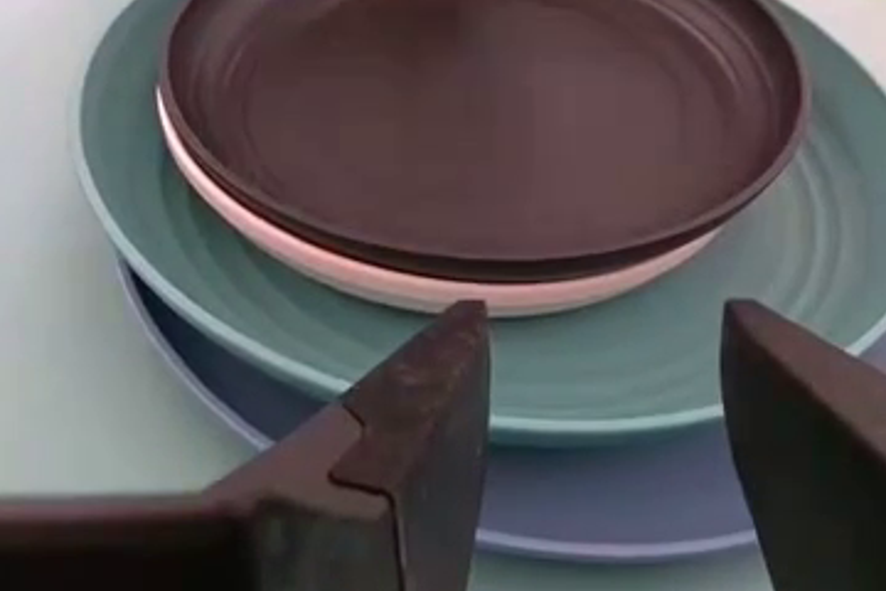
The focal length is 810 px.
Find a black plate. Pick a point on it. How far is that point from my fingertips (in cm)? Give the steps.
Where the fingertips would meet: at (615, 354), depth ≈ 10.9 cm
Black plate: at (481, 80), depth ≈ 27.5 cm
Ahead = object depth - fingertip depth = 27.5 - 10.9 = 16.6 cm
Right of the fingertips ≈ -3.0 cm
Down from the fingertips ≈ -6.6 cm
Distance = √(ahead² + right² + down²) = √(16.6² + (-3.0)² + (-6.6)²) = 18.1 cm
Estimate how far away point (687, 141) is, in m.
0.26
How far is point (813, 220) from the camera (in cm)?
26.1
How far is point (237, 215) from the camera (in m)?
0.21
